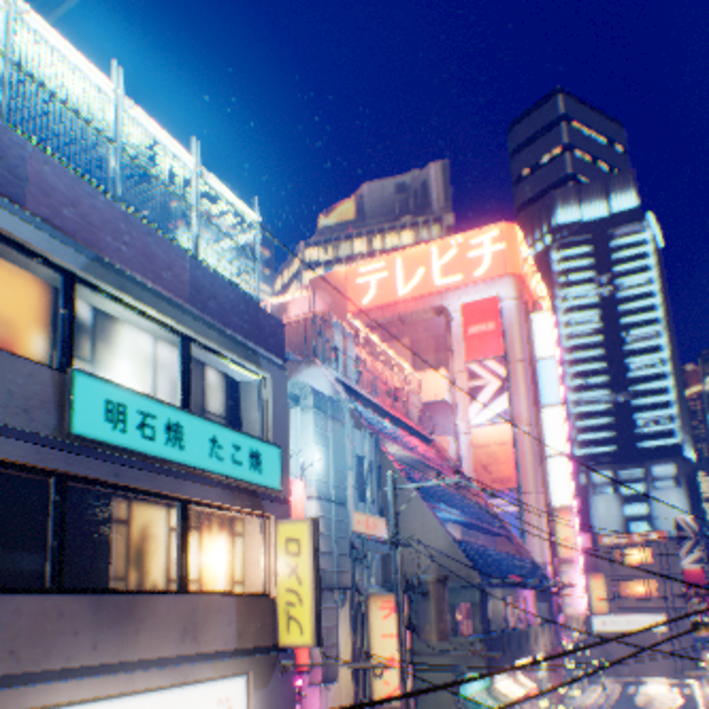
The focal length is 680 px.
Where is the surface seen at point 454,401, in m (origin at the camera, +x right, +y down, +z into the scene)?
(6.65, 3.48, 46.83)

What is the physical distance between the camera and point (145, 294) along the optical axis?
1130 centimetres

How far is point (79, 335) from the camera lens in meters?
10.5

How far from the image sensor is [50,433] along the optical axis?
873cm

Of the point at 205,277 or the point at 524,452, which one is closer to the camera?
the point at 205,277

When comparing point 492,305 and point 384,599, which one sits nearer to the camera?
point 384,599

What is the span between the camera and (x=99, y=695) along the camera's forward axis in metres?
8.37

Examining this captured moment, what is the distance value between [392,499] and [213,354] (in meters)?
7.08

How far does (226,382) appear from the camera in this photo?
14.1 metres

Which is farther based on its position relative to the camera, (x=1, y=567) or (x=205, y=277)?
(x=205, y=277)

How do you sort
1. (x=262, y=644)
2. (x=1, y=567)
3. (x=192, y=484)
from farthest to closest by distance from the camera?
(x=262, y=644) → (x=192, y=484) → (x=1, y=567)

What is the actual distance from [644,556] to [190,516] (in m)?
61.7

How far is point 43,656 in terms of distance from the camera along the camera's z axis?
7750 mm

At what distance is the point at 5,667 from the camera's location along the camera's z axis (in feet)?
23.8

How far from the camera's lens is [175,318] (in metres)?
11.9

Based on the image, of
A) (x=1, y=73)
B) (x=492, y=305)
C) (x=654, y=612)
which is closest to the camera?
(x=1, y=73)

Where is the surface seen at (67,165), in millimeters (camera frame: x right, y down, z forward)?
(-4300, -2731, 10420)

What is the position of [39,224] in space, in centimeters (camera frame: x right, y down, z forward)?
(-435, -172, 948)

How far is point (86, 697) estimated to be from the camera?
8.17 metres

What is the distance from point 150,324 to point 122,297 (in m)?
1.10

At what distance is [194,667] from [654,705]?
4236cm

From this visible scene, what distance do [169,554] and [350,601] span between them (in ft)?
32.7

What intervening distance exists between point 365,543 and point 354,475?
231 cm
